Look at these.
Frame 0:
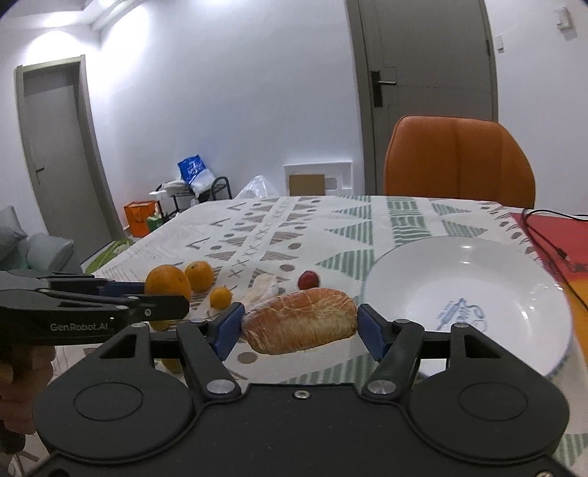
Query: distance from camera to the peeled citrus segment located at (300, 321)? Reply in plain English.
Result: The peeled citrus segment located at (300, 321) sits 11.4 cm from the camera.
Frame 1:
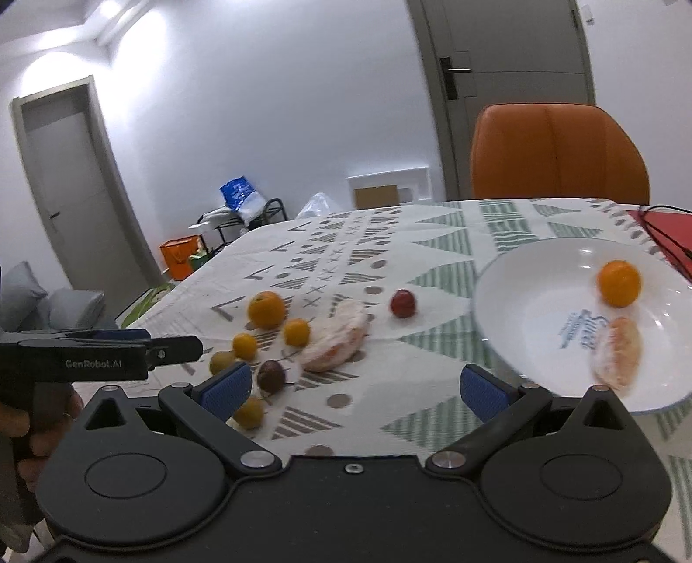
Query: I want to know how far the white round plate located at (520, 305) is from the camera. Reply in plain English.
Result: The distance from the camera to the white round plate located at (520, 305) is 24.1 cm.
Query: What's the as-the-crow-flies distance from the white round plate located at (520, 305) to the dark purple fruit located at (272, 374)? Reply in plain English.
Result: As the crow flies, the white round plate located at (520, 305) to the dark purple fruit located at (272, 374) is 20.7 cm.
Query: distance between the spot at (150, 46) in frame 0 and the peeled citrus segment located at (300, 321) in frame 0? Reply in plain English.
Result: The Euclidean distance from the spot at (150, 46) in frame 0 to the peeled citrus segment located at (300, 321) in frame 0 measures 251.9 cm.
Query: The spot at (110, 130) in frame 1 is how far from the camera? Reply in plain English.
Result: The spot at (110, 130) in frame 1 lies at roughly 193.7 cm from the camera.
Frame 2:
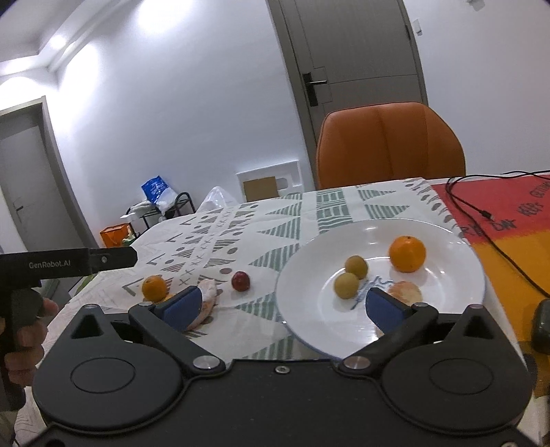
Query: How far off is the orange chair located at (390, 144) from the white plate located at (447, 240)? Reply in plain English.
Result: The straight-line distance between the white plate located at (447, 240) and the orange chair located at (390, 144) is 58.2 cm.
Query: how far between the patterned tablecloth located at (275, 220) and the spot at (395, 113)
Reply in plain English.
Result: Measured point to point, the patterned tablecloth located at (275, 220) and the spot at (395, 113) are 56.5 cm apart.
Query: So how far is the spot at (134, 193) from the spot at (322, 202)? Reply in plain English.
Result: distance from the spot at (134, 193) to the spot at (322, 202) is roughly 214.5 cm
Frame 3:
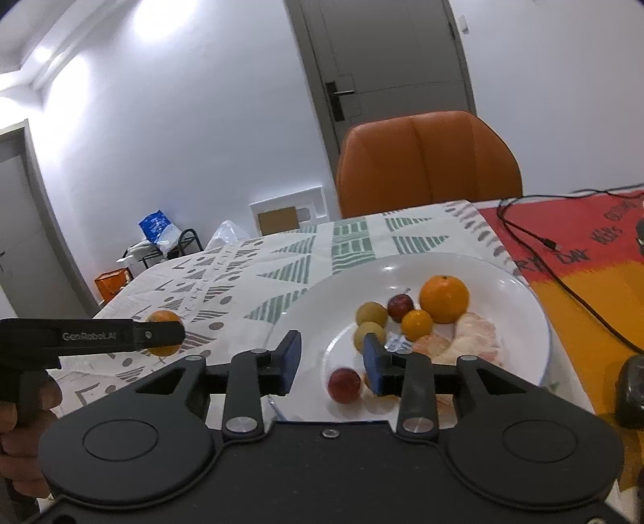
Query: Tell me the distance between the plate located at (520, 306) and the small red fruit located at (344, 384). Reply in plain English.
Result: Straight-line distance, the plate located at (520, 306) to the small red fruit located at (344, 384): 13.8 cm.
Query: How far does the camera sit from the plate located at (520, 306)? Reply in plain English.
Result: The plate located at (520, 306) sits 18.8 cm from the camera.
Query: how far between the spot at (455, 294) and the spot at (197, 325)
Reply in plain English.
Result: The spot at (455, 294) and the spot at (197, 325) sit about 28.3 cm from each other.
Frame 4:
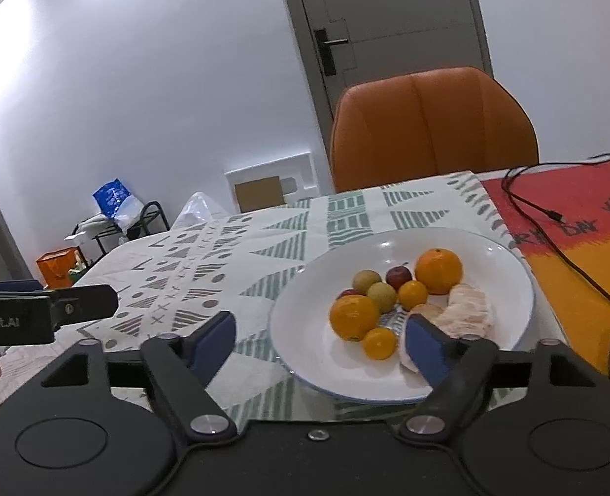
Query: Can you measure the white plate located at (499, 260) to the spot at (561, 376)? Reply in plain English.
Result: The 3D distance between the white plate located at (499, 260) and the spot at (561, 376) comes to 22.5 cm.
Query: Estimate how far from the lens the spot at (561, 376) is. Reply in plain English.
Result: The distance between the lens and the spot at (561, 376) is 7.0 cm.
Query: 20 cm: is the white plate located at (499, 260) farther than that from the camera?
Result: Yep
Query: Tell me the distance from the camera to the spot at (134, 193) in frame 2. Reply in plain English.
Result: The distance between the lens and the spot at (134, 193) in frame 2 is 206.7 cm.
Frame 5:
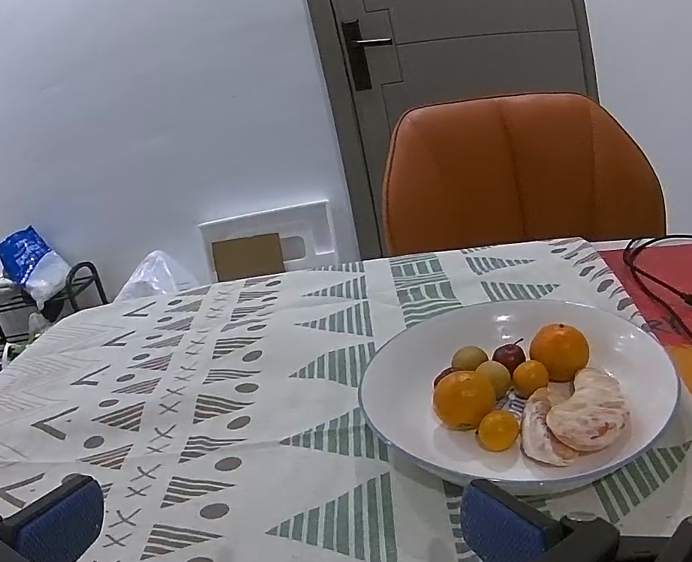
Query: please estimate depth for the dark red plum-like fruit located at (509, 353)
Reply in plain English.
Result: The distance from the camera to the dark red plum-like fruit located at (509, 353) is 38.3 cm.
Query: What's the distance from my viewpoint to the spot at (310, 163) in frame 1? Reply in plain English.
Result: The camera sees the spot at (310, 163) in frame 1 at a depth of 181.3 cm.
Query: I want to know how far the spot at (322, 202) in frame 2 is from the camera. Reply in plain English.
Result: From where the picture was taken, the spot at (322, 202) in frame 2 is about 49.5 cm away.
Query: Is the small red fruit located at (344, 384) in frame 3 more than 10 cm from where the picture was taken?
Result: Yep
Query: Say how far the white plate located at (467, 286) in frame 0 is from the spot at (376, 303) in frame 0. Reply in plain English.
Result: Measured point to point, the white plate located at (467, 286) in frame 0 and the spot at (376, 303) in frame 0 are 11.8 cm apart.
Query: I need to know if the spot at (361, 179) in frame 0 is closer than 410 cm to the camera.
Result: Yep
